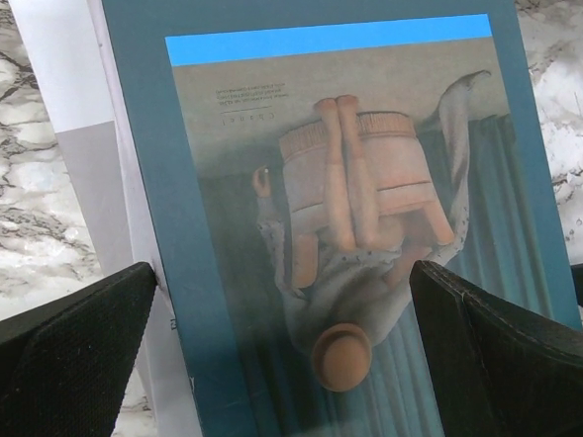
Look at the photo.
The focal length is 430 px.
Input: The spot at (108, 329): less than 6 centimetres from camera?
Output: No.
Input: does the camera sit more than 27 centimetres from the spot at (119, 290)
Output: No.
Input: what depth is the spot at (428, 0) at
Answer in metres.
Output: 0.177 metres.
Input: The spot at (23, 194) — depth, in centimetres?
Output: 23.4 centimetres.
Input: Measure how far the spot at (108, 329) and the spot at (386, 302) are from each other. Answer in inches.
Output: 3.8 inches.
